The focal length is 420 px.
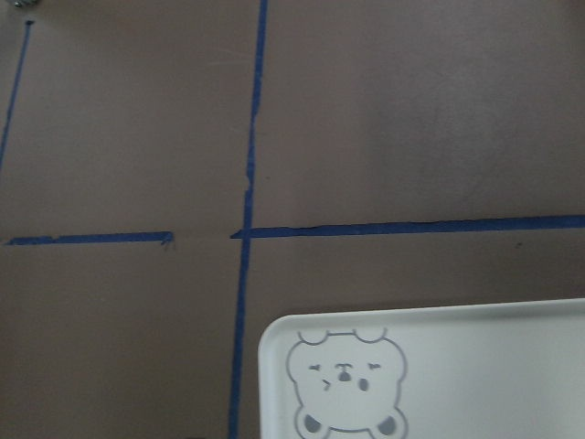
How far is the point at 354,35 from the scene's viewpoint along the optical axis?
43.7 cm

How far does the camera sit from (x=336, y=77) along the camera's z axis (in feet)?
1.42

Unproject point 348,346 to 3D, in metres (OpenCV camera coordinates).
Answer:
(0.047, 0.110, 0.362)

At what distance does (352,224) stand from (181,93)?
26.7 cm

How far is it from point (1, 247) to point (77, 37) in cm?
30.7

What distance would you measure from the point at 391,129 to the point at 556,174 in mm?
141

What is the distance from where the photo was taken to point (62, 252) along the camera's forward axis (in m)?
0.51

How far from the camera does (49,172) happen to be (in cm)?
55.1

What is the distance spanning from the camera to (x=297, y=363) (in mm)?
373

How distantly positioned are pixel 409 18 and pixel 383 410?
14.32 inches

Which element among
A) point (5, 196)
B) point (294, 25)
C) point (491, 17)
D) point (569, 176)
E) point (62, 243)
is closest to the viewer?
point (569, 176)

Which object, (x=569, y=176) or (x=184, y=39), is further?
(x=184, y=39)

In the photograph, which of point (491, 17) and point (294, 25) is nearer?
point (491, 17)

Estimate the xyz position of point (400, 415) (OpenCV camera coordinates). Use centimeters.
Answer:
(8.5, 15.7, 33.5)

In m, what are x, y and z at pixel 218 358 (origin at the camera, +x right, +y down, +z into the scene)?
(-0.071, 0.134, 0.403)

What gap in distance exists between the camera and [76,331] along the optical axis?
1.547ft

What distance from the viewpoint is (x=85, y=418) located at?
1.442 ft

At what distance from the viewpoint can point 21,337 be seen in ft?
1.64

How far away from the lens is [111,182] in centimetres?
50.6

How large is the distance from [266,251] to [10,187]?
0.40 metres

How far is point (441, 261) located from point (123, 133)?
1.303 feet

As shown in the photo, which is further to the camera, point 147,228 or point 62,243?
point 62,243

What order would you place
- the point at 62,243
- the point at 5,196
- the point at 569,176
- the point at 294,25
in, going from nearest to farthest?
the point at 569,176, the point at 294,25, the point at 62,243, the point at 5,196
